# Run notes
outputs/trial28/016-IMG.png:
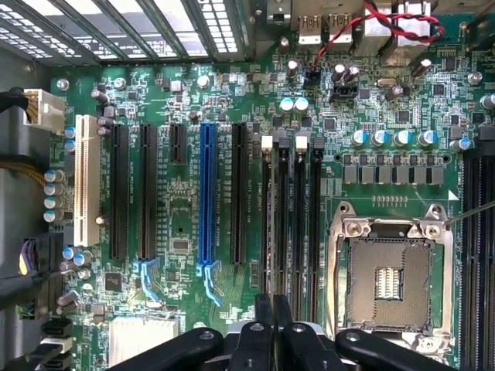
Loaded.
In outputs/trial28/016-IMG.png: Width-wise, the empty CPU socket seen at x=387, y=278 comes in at 0.047 metres.
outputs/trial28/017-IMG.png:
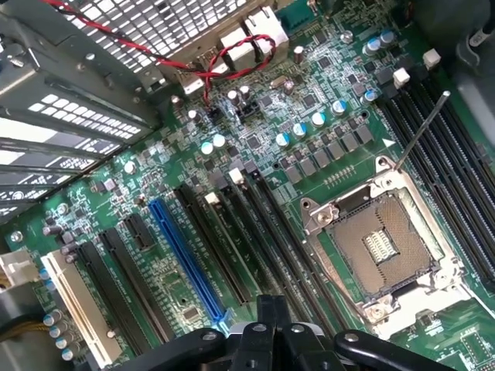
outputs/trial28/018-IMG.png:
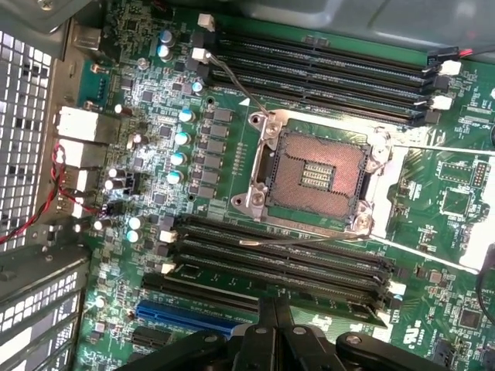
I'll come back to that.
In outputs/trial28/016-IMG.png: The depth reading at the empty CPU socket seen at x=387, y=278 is 0.192 metres.
